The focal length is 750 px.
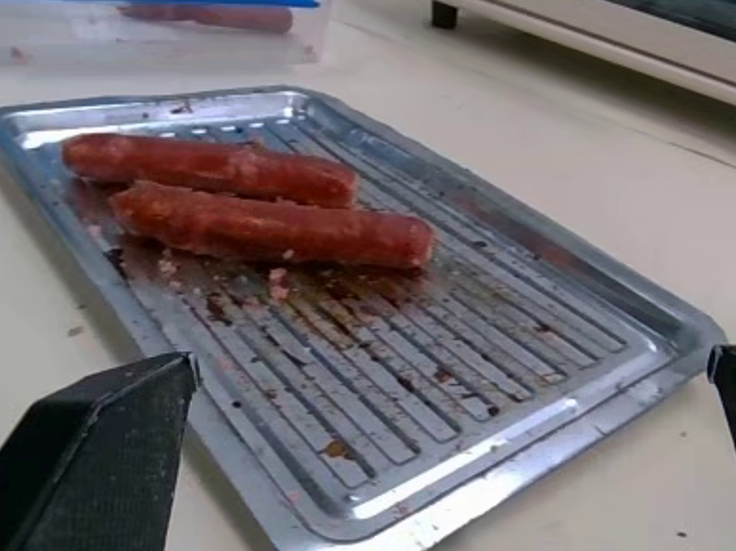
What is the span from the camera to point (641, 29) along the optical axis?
439mm

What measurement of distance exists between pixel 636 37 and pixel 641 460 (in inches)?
13.20

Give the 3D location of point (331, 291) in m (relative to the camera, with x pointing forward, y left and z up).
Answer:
(0.230, 0.011, -0.005)

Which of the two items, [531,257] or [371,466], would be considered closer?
[371,466]

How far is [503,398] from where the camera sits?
19.3cm

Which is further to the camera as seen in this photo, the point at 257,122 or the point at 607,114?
the point at 607,114

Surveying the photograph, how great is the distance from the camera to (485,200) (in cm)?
28.1

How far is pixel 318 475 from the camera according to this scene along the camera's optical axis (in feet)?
0.52

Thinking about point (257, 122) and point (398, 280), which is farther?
point (257, 122)

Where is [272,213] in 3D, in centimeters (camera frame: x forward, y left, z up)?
(23.4, 2.9, 1.8)

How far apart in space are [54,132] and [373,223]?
0.14 m

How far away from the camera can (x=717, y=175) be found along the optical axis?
1.262 feet

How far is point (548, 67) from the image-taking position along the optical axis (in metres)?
0.52

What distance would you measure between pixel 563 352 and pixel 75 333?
0.13 meters

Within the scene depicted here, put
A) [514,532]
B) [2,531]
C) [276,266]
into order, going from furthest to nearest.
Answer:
[276,266], [514,532], [2,531]

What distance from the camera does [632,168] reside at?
14.95 inches

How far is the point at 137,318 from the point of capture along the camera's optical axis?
0.20 metres

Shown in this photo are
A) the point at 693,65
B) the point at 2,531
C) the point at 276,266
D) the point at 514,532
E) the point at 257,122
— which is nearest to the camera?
the point at 2,531

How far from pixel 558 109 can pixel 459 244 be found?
224 mm

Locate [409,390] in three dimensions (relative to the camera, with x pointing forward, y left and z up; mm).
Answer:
(192, -11, -30)

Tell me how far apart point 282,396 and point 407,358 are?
3.9cm

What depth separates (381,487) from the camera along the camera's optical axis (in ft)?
0.52

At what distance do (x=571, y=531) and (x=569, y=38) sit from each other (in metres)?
0.38
